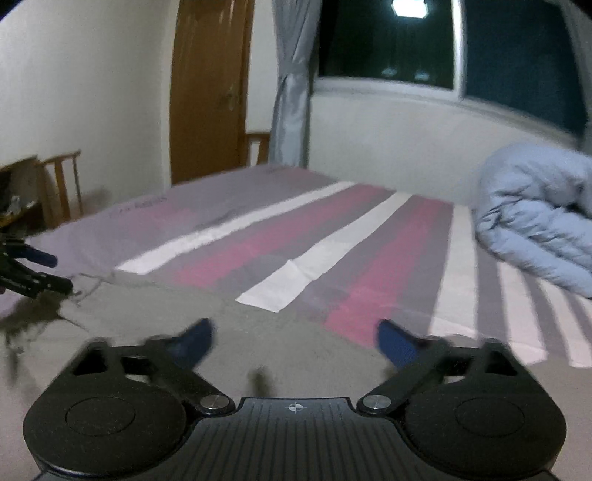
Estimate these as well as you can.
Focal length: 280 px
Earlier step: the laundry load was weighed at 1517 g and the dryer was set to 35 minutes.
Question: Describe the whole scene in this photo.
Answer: A bedroom has a large bed covered in a grey, pink and white striped sheet, with a puffy pale blue-grey comforter bunched up on the right and a beige-grey cloth spread in front. Behind it are a brown wooden door, grey curtains and a dark window. Black gripper fingers show along the bottom, and part of another dark gripper shows at the left edge.

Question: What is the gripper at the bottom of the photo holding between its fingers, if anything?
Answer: Nothing, it's open and empty

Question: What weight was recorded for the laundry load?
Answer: The laundry load was recorded at 1517 g.

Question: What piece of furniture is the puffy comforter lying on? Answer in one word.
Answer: Bed

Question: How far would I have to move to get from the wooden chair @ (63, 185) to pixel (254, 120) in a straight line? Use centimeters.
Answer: 138

